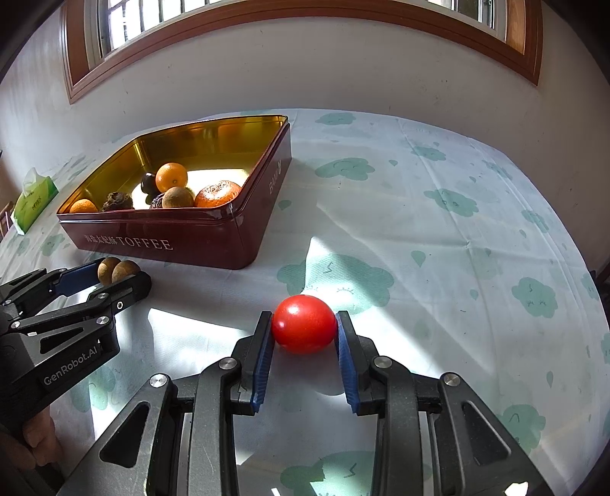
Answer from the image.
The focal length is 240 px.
> Suppose the photo fades out column by column, beginning on the left. Is the wrinkled dark fruit at (117,200) gone before the middle of the picture? Return JSON.
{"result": "yes"}
> If the red tomato at (304,324) and the brown fruit at (176,197) swapped places, would the red tomato at (304,324) end up farther right in the picture? Return JSON.
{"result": "no"}
> Poking the wrinkled dark fruit at (117,200) so it drifts toward the red tomato at (304,324): right or left side, as the camera sees it? Return JSON.
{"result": "left"}
> If the brown fruit at (176,197) were shoved to the left across the picture, would it head toward the middle or the edge? Return JSON.
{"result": "the edge"}
